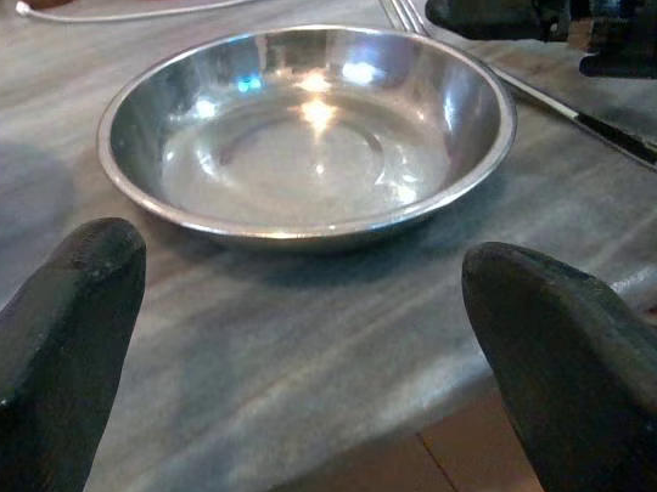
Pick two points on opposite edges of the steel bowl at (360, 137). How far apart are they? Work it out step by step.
Real size ≈ 14.6 cm
Opposite edges: (99, 137), (512, 137)
Size in the image = 512 − 99 = 413 px
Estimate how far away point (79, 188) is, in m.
0.211
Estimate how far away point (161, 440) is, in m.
0.126
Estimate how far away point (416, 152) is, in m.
0.200
